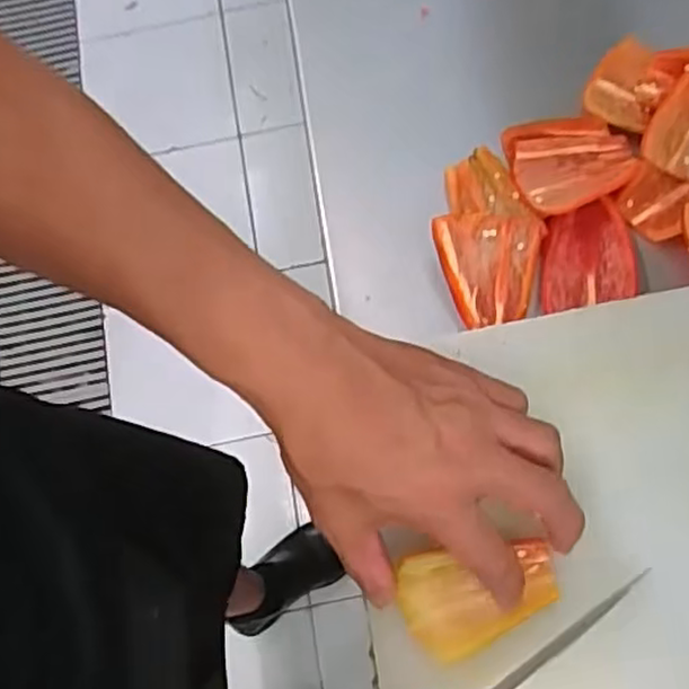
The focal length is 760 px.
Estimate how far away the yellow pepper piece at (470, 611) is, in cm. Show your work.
Opposite edges: (396, 599), (558, 599)
True span ≈ 8.0 cm
Span in pixels = 558 - 396 = 162 px
Depth = focal length * true span / span in pixels = 760 * 8.0 / 162 = 37.5 cm
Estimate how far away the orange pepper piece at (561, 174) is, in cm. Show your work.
Opposite edges: (513, 182), (631, 142)
True span ≈ 7.3 cm
Span in pixels = sqrt((631 - 513)^2 + (182 - 142)^2) = 125 px
Depth = focal length * true span / span in pixels = 760 * 7.3 / 125 = 44.4 cm
